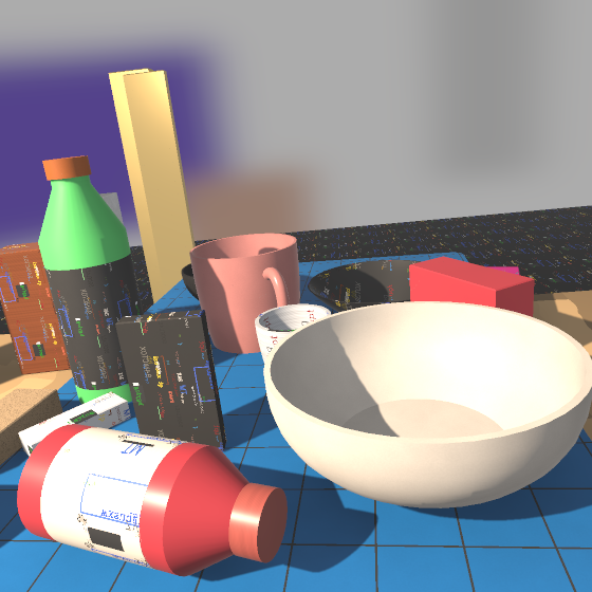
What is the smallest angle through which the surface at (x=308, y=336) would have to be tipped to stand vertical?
2 deg

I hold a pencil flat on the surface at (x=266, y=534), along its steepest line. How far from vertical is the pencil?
0 deg

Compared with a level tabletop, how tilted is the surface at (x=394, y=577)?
0 deg

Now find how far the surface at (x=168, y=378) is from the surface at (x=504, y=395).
20.5 cm

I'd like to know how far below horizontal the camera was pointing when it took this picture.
18 deg

